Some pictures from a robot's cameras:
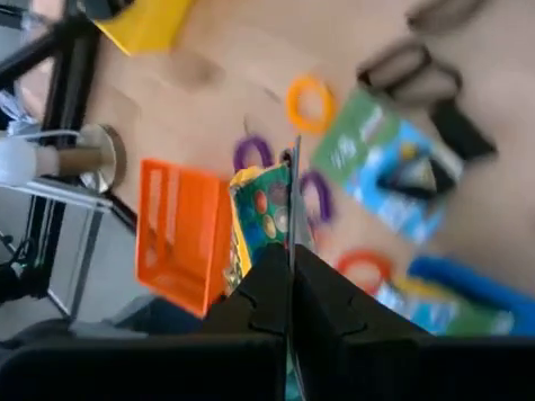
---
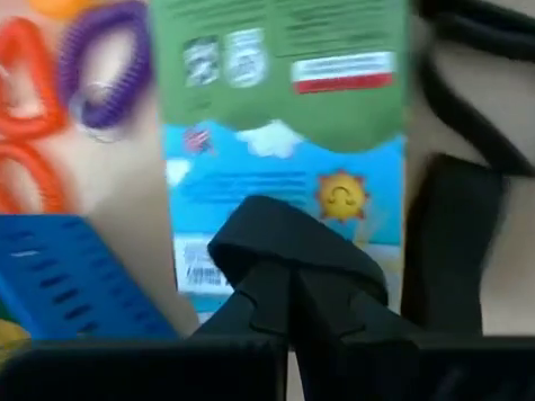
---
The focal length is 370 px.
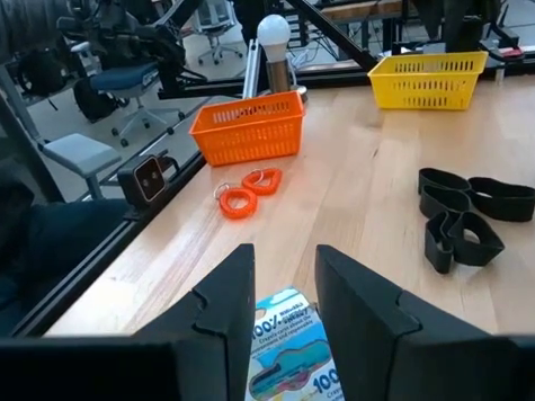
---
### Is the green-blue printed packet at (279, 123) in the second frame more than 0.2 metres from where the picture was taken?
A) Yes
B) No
B)

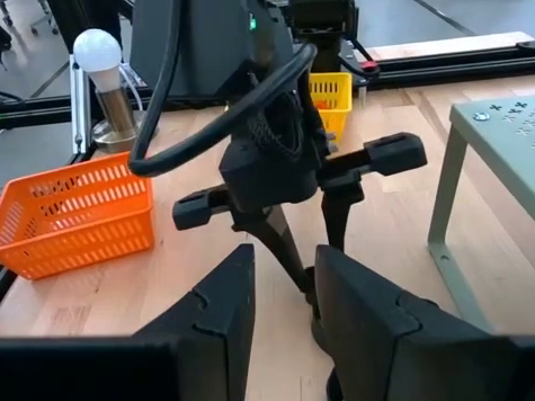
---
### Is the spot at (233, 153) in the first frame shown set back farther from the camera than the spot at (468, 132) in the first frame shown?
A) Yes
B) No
A)

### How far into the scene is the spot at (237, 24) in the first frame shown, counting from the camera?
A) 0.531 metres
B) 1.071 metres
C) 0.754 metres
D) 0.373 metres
D)

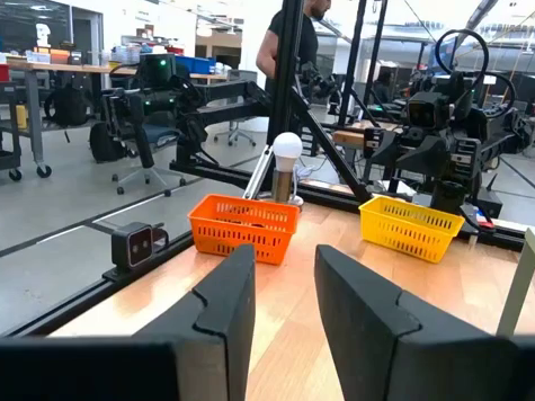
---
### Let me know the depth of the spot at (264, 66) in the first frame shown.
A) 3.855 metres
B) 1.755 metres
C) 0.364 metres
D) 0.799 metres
C)

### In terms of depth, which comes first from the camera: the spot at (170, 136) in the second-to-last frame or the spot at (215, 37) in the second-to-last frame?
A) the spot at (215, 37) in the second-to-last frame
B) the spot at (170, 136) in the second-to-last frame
A)

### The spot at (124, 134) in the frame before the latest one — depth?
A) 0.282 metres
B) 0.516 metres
B)

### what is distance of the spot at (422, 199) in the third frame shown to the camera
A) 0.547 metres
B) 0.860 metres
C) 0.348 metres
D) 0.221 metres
C)

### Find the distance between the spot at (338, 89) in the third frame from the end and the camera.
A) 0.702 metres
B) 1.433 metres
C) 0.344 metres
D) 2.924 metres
A)

